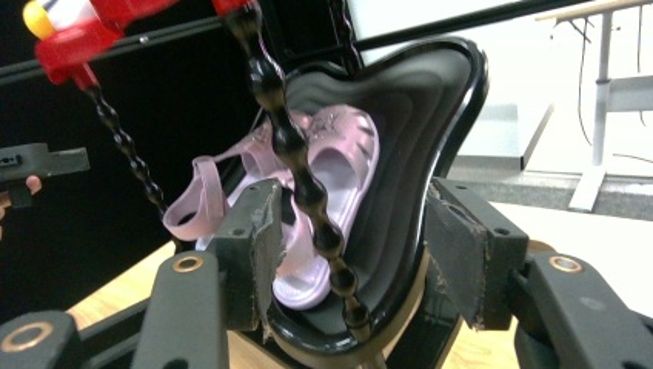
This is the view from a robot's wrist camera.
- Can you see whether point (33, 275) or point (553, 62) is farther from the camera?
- Point (553, 62)
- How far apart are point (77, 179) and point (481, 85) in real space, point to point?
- 46.4 inches
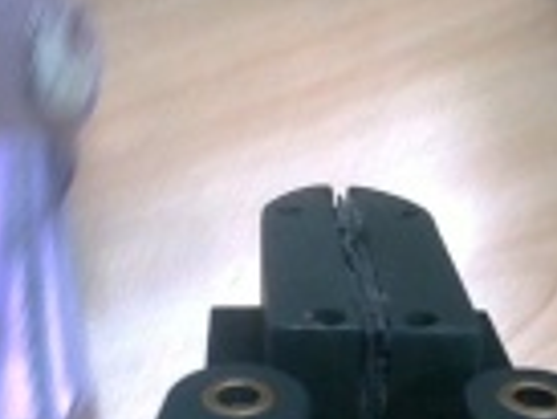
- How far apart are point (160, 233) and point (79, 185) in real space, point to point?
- 0.8 inches
